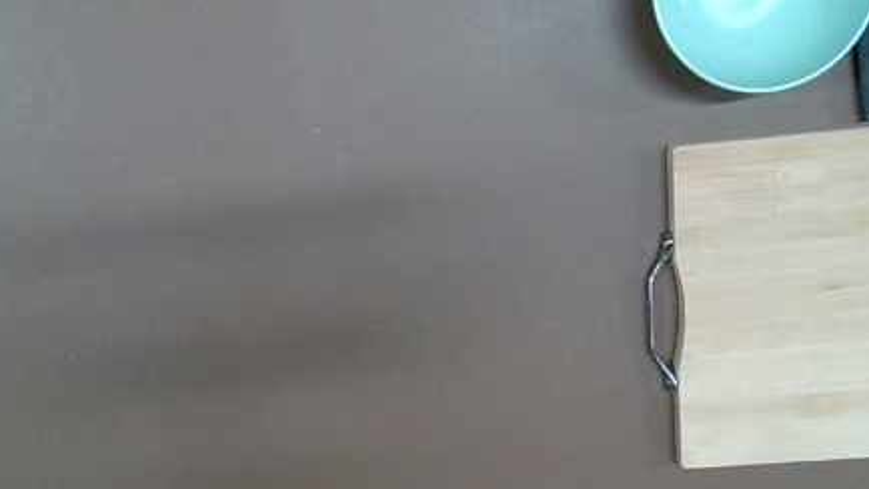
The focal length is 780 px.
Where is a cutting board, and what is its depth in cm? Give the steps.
Position in the image: (861, 303)
Edge pixels: (848, 131), (866, 455)
Span in the image = √((866 - 848)² + (455 - 131)²) = 324 px
Actual span ≈ 23.3 cm
Distance from the camera = focal length · actual span / span in the image = 780 · 23.3 / 324 = 56.1 cm
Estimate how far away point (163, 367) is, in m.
0.591
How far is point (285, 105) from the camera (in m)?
0.543
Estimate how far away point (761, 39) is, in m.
0.496
